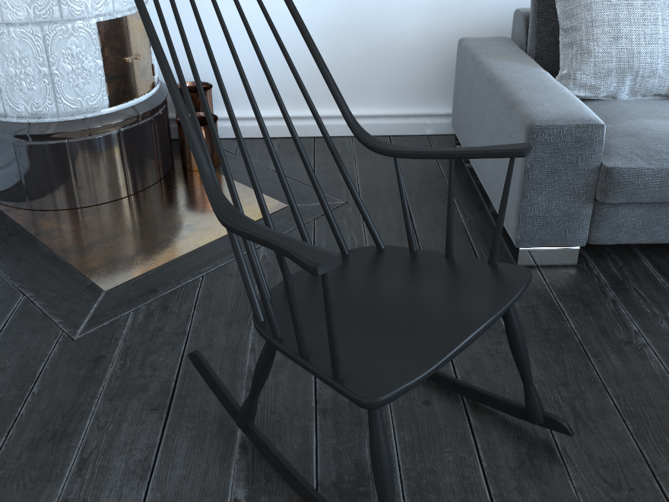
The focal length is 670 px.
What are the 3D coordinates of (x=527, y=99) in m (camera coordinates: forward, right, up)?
(2.01, 0.59, 0.46)

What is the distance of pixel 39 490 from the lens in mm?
1418

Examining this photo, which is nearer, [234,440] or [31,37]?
[234,440]

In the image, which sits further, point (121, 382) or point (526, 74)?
point (526, 74)

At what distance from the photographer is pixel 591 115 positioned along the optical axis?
1.89m

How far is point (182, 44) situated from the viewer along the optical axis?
2.83m

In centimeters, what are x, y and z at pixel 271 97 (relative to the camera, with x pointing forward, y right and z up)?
(297, -28, 69)

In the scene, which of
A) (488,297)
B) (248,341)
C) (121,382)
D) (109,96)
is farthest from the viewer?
(109,96)

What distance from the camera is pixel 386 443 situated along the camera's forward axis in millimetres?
1150

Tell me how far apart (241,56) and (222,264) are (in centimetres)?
115

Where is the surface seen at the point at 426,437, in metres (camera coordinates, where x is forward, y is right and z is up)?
(1.53, 0.20, -0.41)

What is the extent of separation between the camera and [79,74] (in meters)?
2.25

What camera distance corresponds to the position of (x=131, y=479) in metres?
1.44

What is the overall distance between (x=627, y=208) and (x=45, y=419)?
1669 mm

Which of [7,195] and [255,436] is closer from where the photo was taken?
[255,436]

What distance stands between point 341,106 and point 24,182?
1.45m

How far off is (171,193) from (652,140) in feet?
5.51

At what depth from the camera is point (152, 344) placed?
1801 mm

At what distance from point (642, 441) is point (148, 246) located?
1521 mm

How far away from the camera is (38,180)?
238 centimetres

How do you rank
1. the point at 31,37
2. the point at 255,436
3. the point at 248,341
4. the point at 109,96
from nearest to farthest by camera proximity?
the point at 255,436 → the point at 248,341 → the point at 31,37 → the point at 109,96

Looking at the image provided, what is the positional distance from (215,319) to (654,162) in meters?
1.33

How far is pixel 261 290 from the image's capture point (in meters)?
1.23
